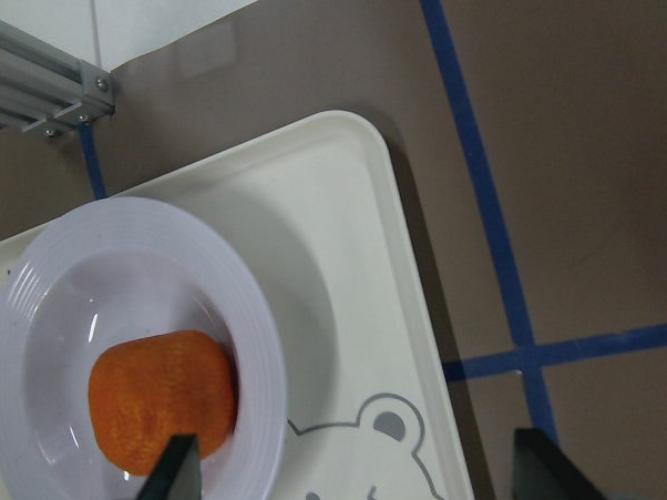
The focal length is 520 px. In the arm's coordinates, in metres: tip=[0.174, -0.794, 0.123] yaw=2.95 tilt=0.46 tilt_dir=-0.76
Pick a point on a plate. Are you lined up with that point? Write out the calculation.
Plate: pixel (124, 268)
Going straight down, the gripper lands at: (423, 396)
Error right in the image ≈ -0.174 m
Error up in the image ≈ 0.073 m
Image right, in the arm's axes = (cos(yaw), sin(yaw)) = (cos(2.95), sin(2.95)) = (-0.982, 0.190)
Image up, in the arm's axes = (-sin(yaw), cos(yaw)) = (-0.190, -0.982)
Move = error right × image right + error up × image up = -0.174 × (-0.982, 0.190) + 0.073 × (-0.190, -0.982) = (0.157, -0.105) m
New position = tip + move = (0.174, -0.794) + (0.157, -0.105) = (0.331, -0.899) m
Length of the move = √(0.157² + (-0.105)²) = 0.189 m
Lined up (within 0.02 m)? 0.189 ≥ 0.02, so no
